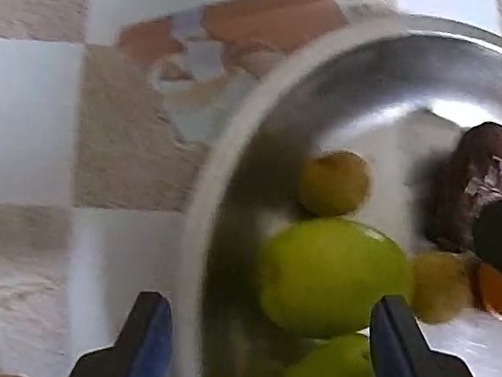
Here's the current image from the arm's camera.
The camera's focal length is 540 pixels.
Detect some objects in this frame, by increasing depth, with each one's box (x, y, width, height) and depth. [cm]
1. green fruit: [260, 219, 152, 120], 15.5 cm
2. green fruit: [411, 252, 61, 72], 18.2 cm
3. green fruit: [298, 151, 73, 66], 18.7 cm

